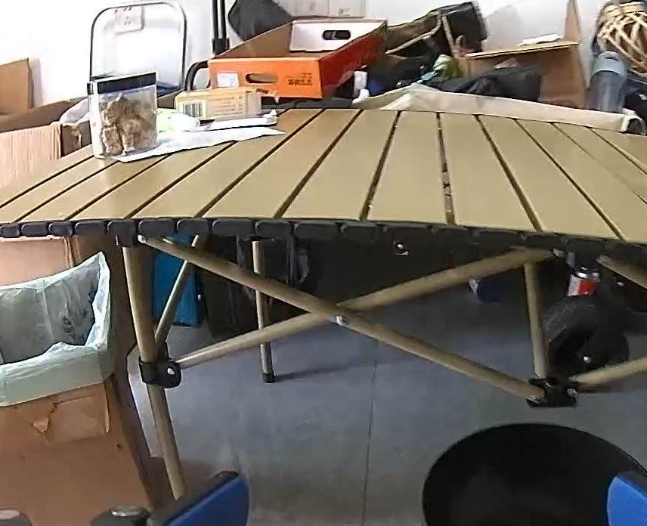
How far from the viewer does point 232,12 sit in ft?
4.254

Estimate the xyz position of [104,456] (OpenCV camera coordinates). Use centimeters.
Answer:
(-25.9, 20.9, 58.9)

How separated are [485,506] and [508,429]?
104mm

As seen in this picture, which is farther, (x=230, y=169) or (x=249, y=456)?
(x=249, y=456)

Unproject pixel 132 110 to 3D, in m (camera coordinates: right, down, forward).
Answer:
(-0.228, -0.181, 0.624)

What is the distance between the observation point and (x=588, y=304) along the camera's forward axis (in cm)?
94.0

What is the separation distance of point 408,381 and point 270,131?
0.552 m

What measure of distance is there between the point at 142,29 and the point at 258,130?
93.1 cm

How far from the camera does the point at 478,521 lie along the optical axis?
1.769 ft

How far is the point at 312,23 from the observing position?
1.189 m

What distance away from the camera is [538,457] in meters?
0.507

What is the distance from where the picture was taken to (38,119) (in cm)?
130.9

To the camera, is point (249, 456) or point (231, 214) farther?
point (249, 456)

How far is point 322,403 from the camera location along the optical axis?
978 millimetres

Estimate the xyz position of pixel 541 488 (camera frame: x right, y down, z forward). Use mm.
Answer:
(222, 233, 520)

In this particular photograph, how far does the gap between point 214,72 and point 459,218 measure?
2.395 feet

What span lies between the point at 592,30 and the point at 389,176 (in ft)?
3.521

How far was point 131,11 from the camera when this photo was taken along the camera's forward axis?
1.383 metres

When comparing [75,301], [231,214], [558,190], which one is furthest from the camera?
[75,301]

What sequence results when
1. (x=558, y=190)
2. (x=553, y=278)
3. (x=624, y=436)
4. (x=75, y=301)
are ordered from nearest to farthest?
(x=558, y=190) < (x=75, y=301) < (x=624, y=436) < (x=553, y=278)

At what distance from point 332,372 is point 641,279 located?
71.9 centimetres

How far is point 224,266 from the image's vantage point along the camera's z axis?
489 mm

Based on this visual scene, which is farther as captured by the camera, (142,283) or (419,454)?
(419,454)
